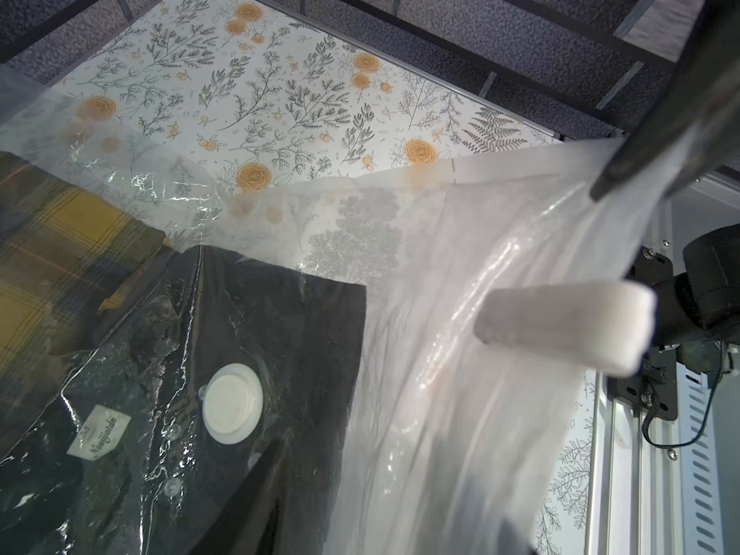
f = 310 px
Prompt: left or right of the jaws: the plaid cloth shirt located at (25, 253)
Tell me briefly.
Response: The plaid cloth shirt? left.

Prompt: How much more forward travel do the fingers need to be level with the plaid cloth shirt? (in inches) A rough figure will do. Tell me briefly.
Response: Approx. 6 inches.

